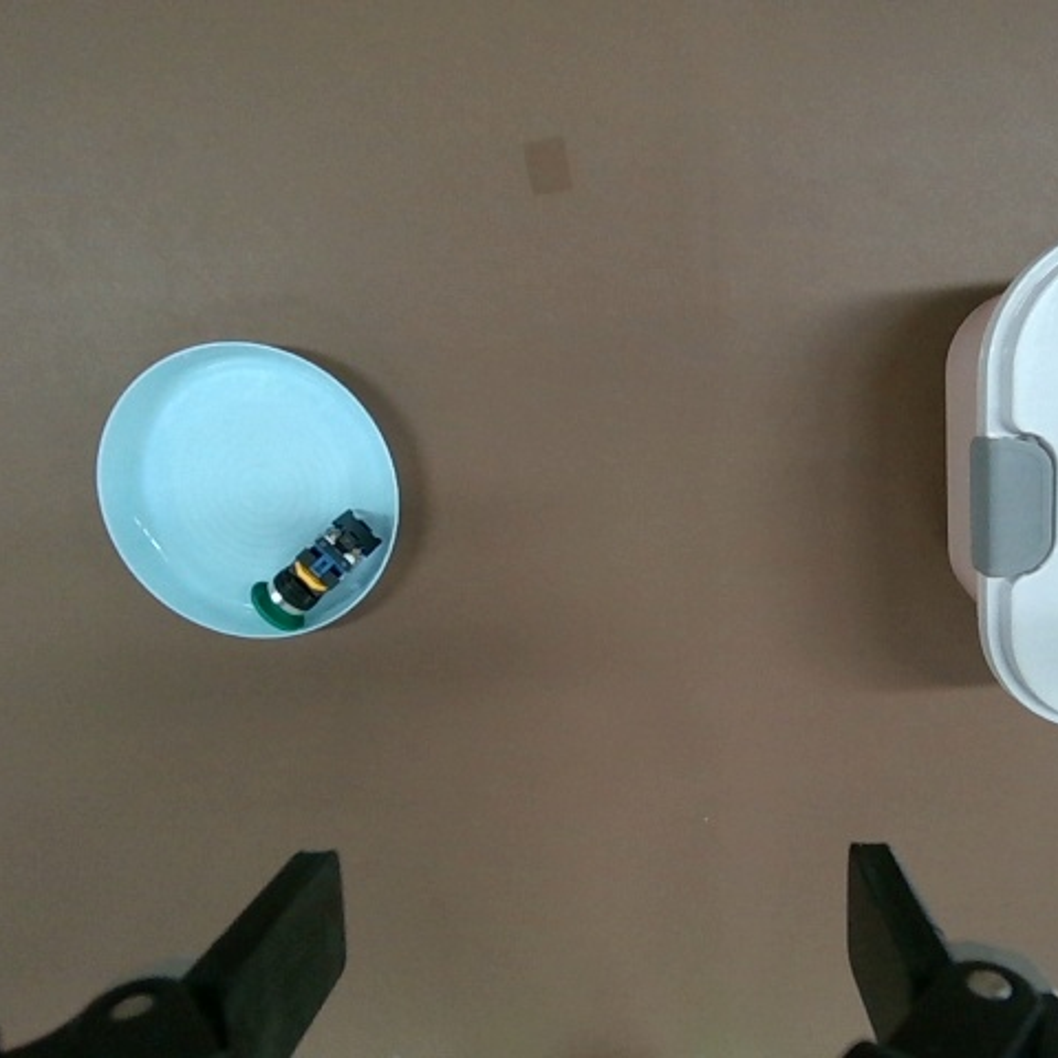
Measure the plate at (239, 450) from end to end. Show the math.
True span ~ 18.7 cm
Edges: (136, 379), (357, 600)
Apparent span = sqrt((357 - 136)**2 + (600 - 379)**2) = 313 px
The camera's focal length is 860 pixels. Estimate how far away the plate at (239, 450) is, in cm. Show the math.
Depth = focal length * true span / apparent span = 860 * 18.7 / 313 = 51.4 cm
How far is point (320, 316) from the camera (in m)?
0.518
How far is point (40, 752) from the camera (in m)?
0.586
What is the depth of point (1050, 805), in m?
0.590
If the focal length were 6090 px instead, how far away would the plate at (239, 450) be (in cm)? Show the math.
Depth = focal length * true span / apparent span = 6090 * 18.7 / 313 = 363.8 cm
